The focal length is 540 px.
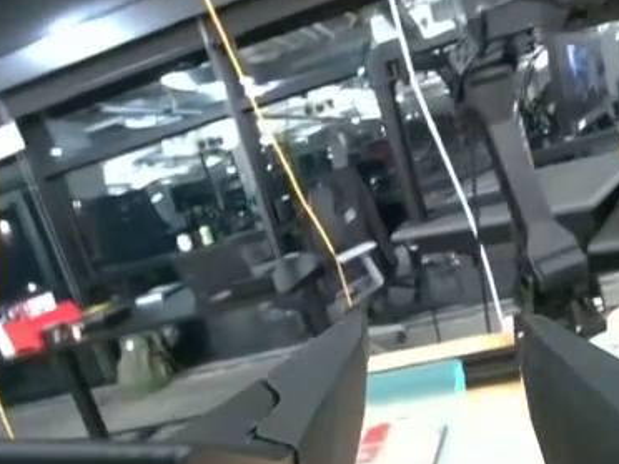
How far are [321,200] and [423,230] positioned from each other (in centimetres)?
211.1

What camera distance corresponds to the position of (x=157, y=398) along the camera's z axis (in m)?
3.72

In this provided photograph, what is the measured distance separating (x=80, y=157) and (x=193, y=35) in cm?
129.7

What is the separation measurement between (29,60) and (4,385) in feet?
8.01

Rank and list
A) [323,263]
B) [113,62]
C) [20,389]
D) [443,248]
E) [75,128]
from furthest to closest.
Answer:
[20,389], [75,128], [113,62], [323,263], [443,248]

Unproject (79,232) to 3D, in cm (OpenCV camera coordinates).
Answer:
(-163.6, 0.4, 417.3)

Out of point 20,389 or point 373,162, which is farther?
point 20,389

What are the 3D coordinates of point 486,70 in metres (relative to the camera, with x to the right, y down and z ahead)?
(0.218, -0.199, 0.641)

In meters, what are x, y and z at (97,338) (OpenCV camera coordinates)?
(-0.868, 0.445, 2.384)

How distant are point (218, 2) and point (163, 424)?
96.13 inches

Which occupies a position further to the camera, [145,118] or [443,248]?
[145,118]

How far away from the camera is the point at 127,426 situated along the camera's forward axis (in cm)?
338.7

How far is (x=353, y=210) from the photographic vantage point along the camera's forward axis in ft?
10.38

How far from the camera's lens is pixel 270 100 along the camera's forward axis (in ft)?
11.63

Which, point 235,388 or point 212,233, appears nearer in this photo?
point 235,388

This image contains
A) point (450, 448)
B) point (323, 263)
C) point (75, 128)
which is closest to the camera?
point (450, 448)

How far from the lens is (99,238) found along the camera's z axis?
4148 mm

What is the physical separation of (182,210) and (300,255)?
1580 mm

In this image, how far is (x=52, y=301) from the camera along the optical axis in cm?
268.2

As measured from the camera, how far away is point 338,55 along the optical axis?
337.1 centimetres

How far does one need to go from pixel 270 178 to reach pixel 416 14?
1378mm

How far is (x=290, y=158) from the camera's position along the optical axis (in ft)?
11.74

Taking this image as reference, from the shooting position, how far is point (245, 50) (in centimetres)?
353.7
